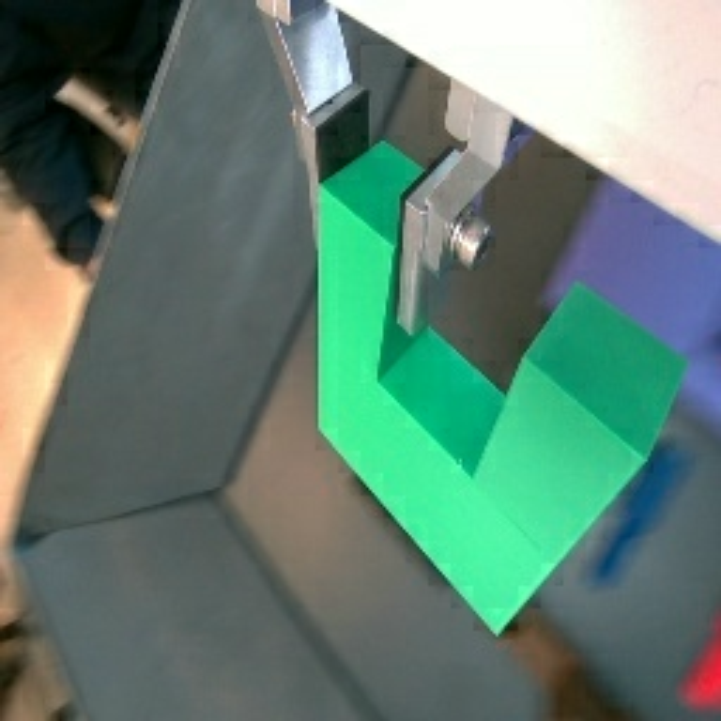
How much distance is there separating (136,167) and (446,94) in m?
0.321

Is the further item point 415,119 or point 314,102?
point 415,119

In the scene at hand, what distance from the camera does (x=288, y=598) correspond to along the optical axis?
50.0cm

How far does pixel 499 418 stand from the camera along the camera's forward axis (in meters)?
0.118

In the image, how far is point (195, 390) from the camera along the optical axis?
511 mm

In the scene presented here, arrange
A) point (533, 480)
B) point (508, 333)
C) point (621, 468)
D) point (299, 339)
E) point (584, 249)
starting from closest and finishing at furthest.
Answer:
point (621, 468)
point (533, 480)
point (584, 249)
point (508, 333)
point (299, 339)

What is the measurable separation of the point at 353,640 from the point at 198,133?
42.7cm

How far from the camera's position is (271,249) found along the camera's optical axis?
0.487 m

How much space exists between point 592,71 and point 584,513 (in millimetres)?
80

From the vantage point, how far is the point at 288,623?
484mm

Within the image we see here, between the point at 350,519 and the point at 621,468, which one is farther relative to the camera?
the point at 350,519

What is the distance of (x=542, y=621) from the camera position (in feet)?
1.211

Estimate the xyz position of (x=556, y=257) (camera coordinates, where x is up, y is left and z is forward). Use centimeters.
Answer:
(6.9, -18.3, 39.3)

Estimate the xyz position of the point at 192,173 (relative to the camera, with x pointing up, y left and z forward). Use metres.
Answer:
(0.146, 0.166, 0.455)

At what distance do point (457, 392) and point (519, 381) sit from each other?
46mm

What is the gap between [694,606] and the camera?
333 millimetres

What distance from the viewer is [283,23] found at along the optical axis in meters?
0.116

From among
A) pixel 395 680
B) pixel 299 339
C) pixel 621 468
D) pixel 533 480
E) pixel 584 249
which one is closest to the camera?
pixel 621 468

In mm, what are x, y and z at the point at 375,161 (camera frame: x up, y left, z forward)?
(47, -7, 140)

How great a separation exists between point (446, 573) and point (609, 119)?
140mm

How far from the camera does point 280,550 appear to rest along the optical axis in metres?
0.510

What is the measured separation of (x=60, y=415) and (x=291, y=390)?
0.254m

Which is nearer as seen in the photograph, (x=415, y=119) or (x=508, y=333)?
(x=508, y=333)
